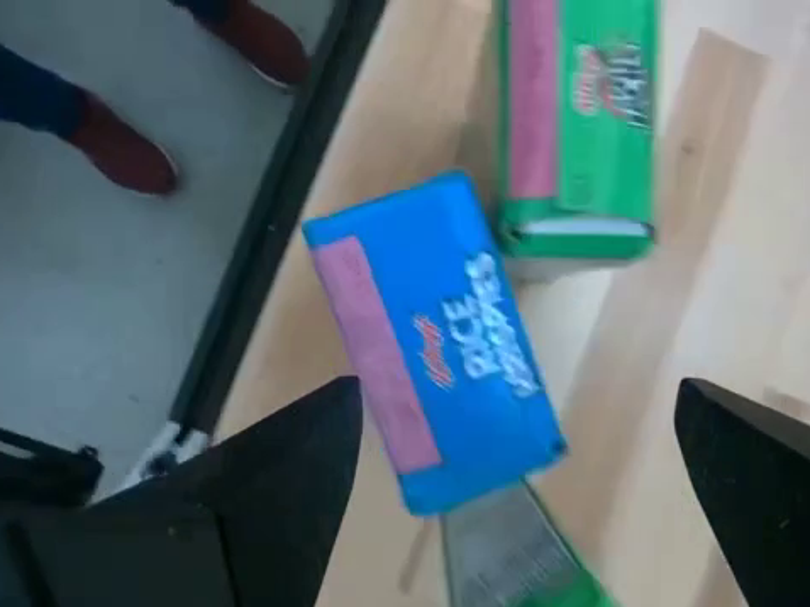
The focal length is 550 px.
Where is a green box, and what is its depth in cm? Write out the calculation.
Pixel: (578, 121)
Endpoints: (499, 139), (653, 139)
Apparent size = 653 − 499 = 154 px
Real size ≈ 3.6 cm
Distance = focal length × real size / apparent size = 550 × 3.6 / 154 = 12.9 cm
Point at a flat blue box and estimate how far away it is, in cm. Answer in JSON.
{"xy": [431, 365], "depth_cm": 12.4}
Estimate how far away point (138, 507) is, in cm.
5.8
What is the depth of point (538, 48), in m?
0.13
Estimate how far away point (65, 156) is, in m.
1.01
